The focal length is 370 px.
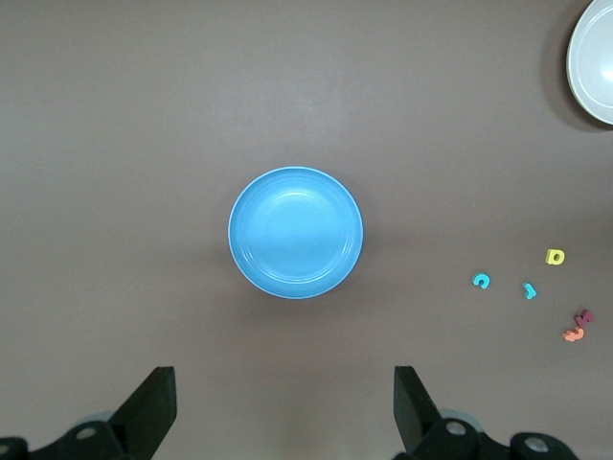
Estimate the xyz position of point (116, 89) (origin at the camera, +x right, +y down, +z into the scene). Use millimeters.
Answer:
(-275, -206, 524)

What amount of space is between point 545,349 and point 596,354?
89 millimetres

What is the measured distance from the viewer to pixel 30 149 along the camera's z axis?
536 mm

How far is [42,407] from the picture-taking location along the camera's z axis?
24.00 inches

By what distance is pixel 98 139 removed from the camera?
53.6cm

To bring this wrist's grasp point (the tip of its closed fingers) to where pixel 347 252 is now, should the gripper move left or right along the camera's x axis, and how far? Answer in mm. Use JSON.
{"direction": "right", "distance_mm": 67}

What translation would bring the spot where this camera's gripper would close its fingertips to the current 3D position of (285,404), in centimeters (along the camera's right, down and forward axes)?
(-2.9, 22.4, 45.6)

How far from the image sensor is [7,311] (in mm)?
579

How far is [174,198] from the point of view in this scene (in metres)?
0.554

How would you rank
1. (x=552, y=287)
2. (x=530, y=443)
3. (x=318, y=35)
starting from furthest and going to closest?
1. (x=552, y=287)
2. (x=318, y=35)
3. (x=530, y=443)

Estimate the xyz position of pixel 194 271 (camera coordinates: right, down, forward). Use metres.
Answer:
(-0.178, 0.058, 0.575)

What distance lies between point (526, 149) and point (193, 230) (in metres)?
0.517

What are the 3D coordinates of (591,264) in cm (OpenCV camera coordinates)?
(45.4, 4.8, 59.1)

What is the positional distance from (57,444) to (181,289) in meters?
0.499

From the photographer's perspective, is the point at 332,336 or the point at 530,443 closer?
the point at 530,443

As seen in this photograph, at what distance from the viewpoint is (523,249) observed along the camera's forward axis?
1.915 feet

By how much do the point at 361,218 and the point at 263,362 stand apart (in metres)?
0.283

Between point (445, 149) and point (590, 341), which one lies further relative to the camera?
point (590, 341)

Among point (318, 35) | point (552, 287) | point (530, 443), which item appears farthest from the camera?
point (552, 287)

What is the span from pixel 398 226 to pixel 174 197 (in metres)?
0.342

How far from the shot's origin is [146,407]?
0.405 ft

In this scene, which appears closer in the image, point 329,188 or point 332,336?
point 329,188

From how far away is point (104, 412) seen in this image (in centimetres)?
61.4

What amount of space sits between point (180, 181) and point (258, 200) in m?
0.119

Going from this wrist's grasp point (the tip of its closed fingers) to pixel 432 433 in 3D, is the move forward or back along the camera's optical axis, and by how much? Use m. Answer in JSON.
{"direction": "back", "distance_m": 0.060}

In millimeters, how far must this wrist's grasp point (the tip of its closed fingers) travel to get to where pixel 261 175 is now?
395

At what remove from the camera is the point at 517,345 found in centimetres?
61.3
